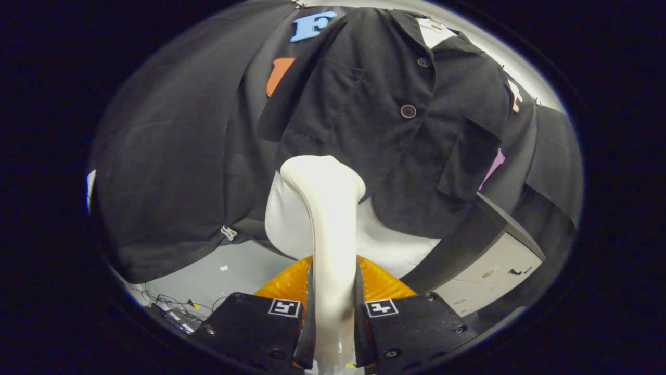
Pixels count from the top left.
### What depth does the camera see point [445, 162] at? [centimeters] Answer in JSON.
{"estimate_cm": 21.7}

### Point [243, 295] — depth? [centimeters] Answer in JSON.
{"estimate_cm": 6.0}

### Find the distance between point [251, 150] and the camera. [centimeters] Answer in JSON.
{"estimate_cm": 80.5}

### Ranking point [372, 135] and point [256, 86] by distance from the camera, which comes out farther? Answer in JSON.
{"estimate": "point [256, 86]"}

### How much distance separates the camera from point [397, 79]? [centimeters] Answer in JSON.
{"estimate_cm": 18.6}

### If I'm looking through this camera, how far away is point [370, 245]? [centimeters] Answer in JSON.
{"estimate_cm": 26.9}

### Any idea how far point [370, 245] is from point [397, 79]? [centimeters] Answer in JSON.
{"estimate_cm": 31.4}

